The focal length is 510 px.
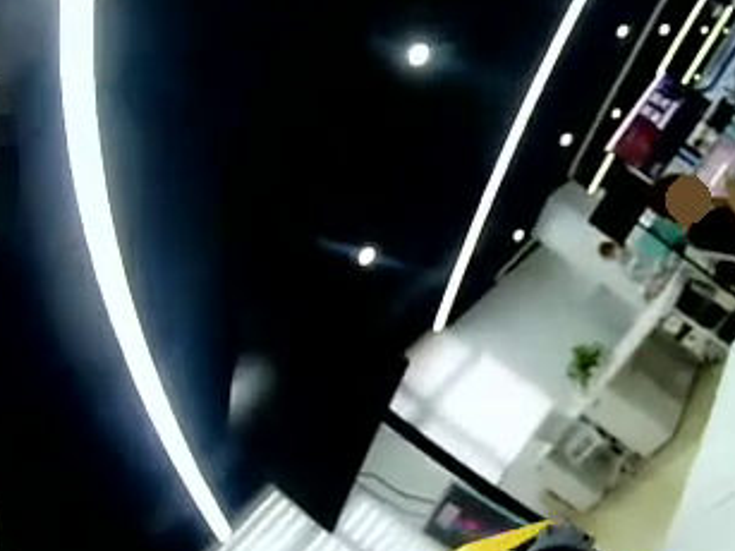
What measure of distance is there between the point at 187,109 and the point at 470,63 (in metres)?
2.09

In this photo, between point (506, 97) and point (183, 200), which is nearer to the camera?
point (183, 200)

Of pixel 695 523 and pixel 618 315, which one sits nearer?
pixel 695 523

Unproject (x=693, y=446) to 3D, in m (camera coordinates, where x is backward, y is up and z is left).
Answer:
(-2.813, -1.192, -2.170)

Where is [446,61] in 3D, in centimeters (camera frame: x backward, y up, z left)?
(-321.0, 144.7, -44.5)

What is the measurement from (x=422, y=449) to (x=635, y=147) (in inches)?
98.44

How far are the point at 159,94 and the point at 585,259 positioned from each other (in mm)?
4518

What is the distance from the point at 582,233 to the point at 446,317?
1.75 metres

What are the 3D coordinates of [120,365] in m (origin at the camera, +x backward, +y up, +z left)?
(-2.548, -0.434, 1.399)

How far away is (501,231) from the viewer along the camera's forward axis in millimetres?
5305

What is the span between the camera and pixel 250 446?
1.23m

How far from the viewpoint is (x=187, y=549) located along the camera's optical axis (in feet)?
12.94

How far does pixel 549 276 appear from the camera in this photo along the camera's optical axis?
5.44 m

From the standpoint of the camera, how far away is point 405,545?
420.7cm

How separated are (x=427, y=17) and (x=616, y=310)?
12.655ft

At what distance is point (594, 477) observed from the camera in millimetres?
4011

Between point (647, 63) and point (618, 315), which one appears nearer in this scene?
point (647, 63)

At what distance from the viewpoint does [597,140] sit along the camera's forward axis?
492.6cm

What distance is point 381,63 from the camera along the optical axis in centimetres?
284.7

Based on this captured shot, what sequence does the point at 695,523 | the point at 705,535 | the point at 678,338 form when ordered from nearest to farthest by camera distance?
the point at 705,535 → the point at 695,523 → the point at 678,338

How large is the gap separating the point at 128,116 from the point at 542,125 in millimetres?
3992

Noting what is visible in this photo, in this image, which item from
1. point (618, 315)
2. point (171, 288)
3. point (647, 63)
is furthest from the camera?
point (618, 315)

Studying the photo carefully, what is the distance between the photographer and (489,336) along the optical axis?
5347mm
